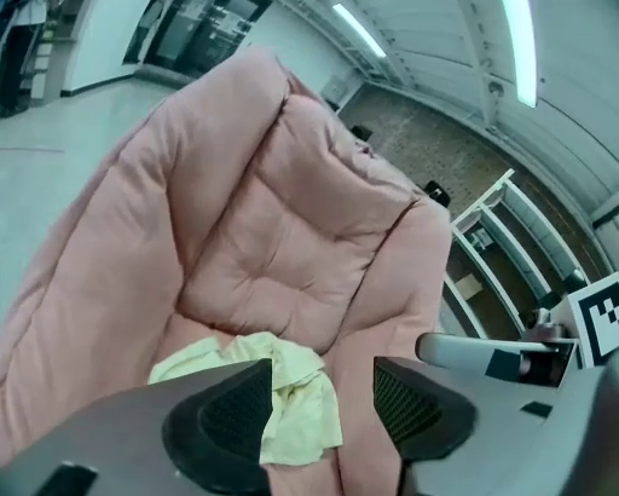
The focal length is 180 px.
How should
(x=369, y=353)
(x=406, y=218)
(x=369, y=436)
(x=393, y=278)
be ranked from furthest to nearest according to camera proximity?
(x=406, y=218) > (x=393, y=278) > (x=369, y=353) > (x=369, y=436)

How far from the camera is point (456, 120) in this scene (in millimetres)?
2321

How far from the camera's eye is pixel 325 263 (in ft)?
1.310

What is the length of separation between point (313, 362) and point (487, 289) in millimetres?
2616

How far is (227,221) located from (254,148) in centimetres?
13.8

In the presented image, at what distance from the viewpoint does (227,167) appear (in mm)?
275

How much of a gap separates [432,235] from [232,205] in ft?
1.459

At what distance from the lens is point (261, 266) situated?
36.3 centimetres

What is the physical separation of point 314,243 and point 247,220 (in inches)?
5.80

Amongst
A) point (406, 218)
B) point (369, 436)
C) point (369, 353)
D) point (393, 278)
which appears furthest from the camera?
point (406, 218)

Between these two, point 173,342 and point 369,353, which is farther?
point 369,353

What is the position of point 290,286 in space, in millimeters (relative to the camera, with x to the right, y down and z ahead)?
(-42, 84, 395)

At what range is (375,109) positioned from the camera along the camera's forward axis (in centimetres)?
369.5

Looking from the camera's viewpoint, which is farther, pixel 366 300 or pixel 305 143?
pixel 366 300

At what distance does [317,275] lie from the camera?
0.397 metres

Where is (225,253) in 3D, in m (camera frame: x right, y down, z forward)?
(-0.153, 0.008, 0.321)

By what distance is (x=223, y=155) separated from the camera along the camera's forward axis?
0.259m

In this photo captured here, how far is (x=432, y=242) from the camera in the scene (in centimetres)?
38.8

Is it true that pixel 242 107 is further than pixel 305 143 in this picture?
No

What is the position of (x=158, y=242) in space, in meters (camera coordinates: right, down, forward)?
(-0.204, -0.012, 0.213)

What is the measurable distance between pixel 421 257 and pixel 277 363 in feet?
1.246

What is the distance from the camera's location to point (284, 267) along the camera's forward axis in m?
0.381

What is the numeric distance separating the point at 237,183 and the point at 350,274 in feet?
0.969
